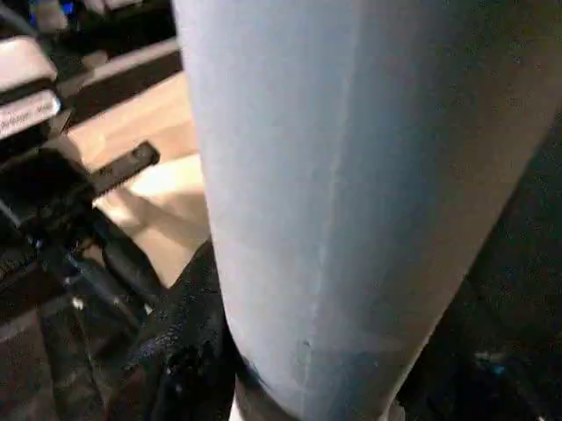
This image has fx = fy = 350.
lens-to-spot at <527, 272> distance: 18.5 cm
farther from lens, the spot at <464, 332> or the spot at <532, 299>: the spot at <532, 299>
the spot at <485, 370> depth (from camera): 6.6 cm
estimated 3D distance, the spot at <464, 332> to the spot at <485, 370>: 0.9 cm
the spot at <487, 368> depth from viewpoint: 6.6 cm
